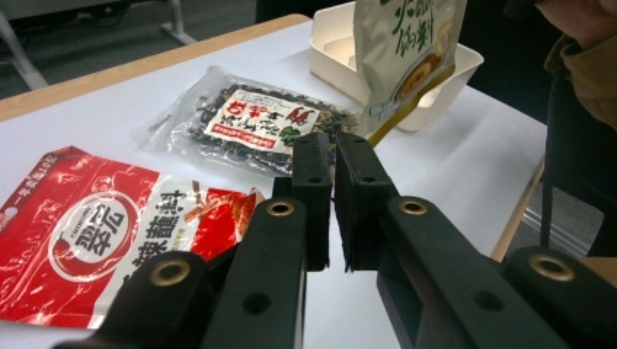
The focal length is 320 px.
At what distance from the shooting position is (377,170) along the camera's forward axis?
90 millimetres

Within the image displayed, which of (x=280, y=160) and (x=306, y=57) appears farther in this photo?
(x=306, y=57)

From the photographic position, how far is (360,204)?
0.273 feet

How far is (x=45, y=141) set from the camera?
353 mm

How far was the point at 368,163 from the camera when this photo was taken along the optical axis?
0.094 metres

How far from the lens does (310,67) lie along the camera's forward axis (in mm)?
522

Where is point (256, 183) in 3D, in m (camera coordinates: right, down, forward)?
(-0.055, 0.011, 0.347)

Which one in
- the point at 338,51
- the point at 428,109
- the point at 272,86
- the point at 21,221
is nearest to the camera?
the point at 21,221

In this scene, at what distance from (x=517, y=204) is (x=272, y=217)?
1.407 feet

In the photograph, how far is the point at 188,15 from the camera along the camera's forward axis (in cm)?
205.5

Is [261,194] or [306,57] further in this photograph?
[306,57]

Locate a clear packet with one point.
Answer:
[251,121]

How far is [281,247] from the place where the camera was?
0.064 meters

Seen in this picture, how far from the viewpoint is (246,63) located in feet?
1.728

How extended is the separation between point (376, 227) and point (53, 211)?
0.309 metres

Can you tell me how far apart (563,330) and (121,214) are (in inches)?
12.88

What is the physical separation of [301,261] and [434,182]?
0.376 m

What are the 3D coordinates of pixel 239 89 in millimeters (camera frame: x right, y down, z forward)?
(-95, -118, 441)
